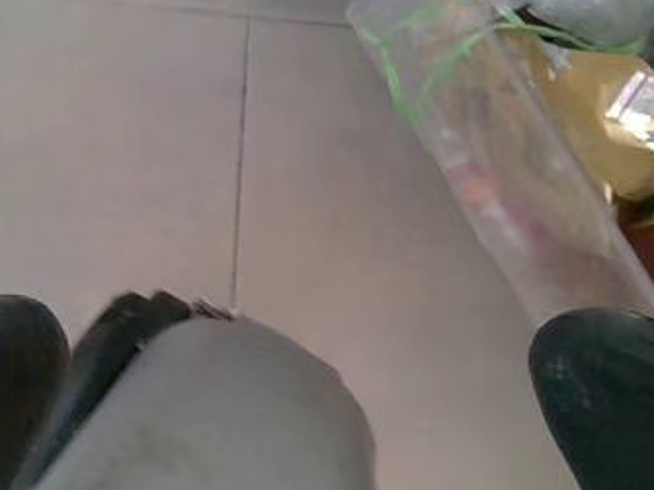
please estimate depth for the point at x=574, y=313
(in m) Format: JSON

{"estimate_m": 0.101}

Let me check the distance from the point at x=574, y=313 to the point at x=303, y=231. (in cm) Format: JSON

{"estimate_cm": 36.6}

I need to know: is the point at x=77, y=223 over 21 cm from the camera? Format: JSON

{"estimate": true}

